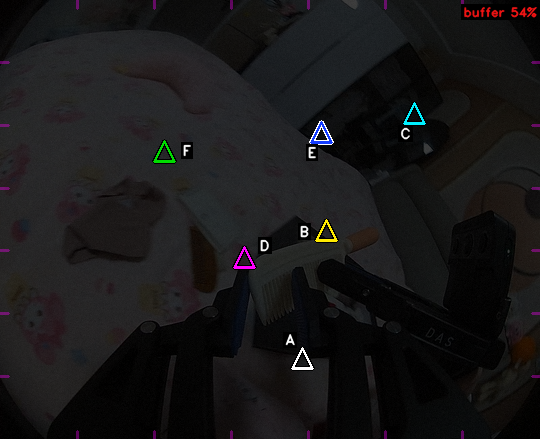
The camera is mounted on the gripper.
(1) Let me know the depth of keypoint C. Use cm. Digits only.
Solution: 158.1
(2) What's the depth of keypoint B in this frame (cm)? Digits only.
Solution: 67.2
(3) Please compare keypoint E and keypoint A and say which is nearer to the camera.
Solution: keypoint A
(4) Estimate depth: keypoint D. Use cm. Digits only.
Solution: 38.1
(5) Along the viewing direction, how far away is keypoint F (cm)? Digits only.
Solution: 35.4
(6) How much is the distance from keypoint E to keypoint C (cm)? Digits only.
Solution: 109.8
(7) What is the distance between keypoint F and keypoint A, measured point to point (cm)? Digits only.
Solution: 48.9
